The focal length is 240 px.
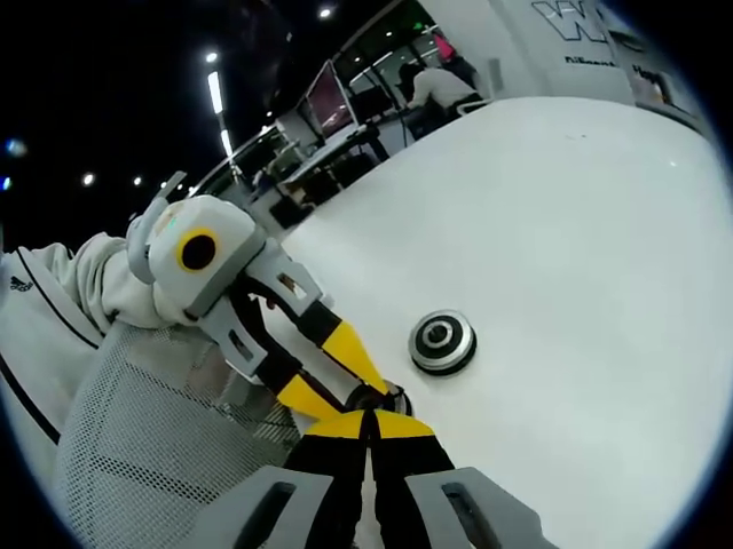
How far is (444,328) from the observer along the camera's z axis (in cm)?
14.5

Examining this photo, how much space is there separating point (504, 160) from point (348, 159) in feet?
8.639

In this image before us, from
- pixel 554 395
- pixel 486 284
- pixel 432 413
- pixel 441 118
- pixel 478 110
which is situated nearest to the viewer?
pixel 554 395

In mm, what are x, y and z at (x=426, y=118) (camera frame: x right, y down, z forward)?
(477, -1440, 1614)

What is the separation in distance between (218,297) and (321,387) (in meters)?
0.095

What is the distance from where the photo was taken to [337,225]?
0.415 metres

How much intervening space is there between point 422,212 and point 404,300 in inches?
5.83

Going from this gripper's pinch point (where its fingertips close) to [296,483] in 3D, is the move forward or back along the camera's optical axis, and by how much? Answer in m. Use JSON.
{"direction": "back", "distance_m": 0.080}

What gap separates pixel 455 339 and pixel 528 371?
5.1cm

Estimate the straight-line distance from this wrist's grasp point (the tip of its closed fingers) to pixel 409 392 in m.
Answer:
0.032

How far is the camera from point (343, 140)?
1.849ft

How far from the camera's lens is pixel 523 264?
0.541 feet

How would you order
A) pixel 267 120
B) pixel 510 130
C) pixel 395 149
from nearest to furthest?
1. pixel 510 130
2. pixel 395 149
3. pixel 267 120

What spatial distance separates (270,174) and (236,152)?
1.931 m

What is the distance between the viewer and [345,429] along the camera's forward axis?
0.080 m

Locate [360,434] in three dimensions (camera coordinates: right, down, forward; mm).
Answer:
(-3, 53, 78)

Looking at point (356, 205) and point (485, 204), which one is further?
point (356, 205)

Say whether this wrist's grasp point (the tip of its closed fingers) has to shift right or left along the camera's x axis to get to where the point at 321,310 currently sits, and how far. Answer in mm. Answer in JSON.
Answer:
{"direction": "left", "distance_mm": 33}

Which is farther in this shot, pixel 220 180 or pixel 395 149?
pixel 220 180

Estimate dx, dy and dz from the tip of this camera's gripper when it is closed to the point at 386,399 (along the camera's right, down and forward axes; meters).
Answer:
(0.006, 0.002, 0.006)

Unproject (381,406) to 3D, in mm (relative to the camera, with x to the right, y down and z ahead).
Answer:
(7, 67, 129)

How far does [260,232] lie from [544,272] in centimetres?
21.0

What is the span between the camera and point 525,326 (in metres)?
0.134

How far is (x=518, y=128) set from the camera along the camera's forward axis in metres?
0.364

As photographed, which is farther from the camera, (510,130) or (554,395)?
(510,130)

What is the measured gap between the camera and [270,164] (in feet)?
10.192

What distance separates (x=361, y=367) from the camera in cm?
13.2
